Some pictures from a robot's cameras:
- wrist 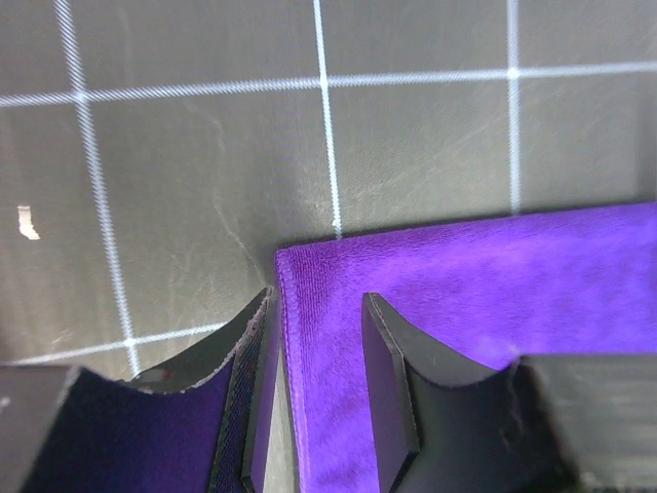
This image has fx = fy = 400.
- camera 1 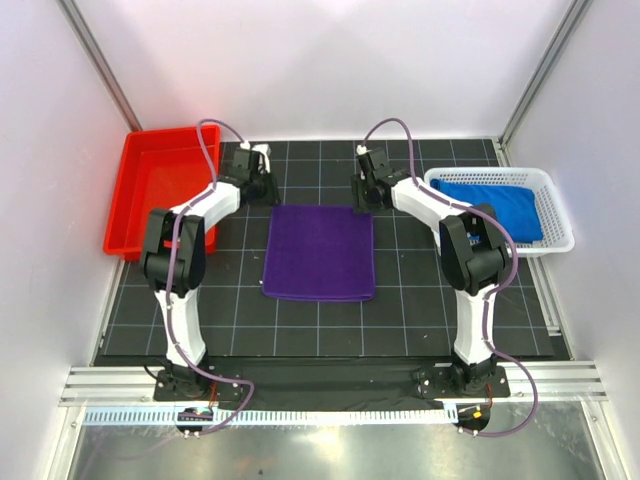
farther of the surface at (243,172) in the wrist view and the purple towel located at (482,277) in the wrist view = The purple towel located at (482,277) in the wrist view.
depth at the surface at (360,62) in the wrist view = 0.191 m.
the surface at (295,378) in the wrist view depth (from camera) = 0.207 m.
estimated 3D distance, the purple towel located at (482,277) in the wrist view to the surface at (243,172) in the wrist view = 0.143 m.
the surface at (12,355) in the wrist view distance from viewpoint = 0.173 m.
